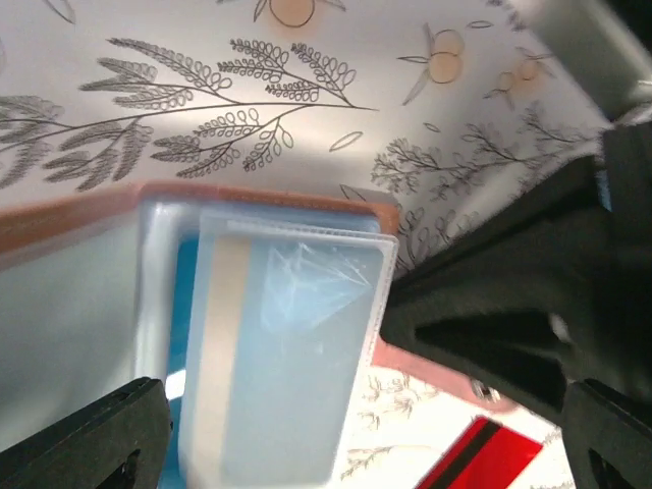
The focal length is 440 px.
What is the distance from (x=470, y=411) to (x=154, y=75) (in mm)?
176

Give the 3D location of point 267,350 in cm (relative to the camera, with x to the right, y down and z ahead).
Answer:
(-1.7, 3.1, 13.1)

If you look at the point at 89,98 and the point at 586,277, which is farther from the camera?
the point at 89,98

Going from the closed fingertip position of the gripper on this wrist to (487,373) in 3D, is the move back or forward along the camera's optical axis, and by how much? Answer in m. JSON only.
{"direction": "forward", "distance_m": 0.033}

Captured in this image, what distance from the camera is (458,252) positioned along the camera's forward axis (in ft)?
0.42

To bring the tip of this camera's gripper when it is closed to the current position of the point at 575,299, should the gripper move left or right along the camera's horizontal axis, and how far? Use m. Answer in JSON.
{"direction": "right", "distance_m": 0.044}

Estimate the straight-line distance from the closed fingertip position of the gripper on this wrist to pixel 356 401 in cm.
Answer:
5.7

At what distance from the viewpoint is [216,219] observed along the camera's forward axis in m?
0.12

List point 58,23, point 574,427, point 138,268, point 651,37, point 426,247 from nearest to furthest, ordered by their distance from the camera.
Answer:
1. point 651,37
2. point 574,427
3. point 58,23
4. point 138,268
5. point 426,247

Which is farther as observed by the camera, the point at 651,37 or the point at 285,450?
the point at 285,450

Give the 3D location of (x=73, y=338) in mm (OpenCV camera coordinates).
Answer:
(-74, 28, 136)

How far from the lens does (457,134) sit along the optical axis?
5.48 inches

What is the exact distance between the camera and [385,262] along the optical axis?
13.2 cm

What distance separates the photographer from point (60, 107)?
11.3 centimetres

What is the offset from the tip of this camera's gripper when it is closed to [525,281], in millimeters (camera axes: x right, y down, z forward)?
(36, -26, 2)

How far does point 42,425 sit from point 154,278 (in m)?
0.06

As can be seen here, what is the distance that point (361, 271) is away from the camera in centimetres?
13.1

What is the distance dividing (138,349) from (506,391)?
4.38 inches

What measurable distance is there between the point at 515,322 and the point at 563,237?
0.154ft

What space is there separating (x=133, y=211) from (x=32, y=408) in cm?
7.0

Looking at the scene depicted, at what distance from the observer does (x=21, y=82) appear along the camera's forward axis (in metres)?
0.11

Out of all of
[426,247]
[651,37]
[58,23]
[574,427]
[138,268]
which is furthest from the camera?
[426,247]

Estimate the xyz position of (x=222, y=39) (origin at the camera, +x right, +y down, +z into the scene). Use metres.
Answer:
(-0.026, -0.053, 0.115)

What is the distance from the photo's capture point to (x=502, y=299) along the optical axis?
0.343 feet

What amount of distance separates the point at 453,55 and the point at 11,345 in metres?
0.15

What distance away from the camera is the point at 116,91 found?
0.376 ft

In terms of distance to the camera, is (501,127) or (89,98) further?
(501,127)
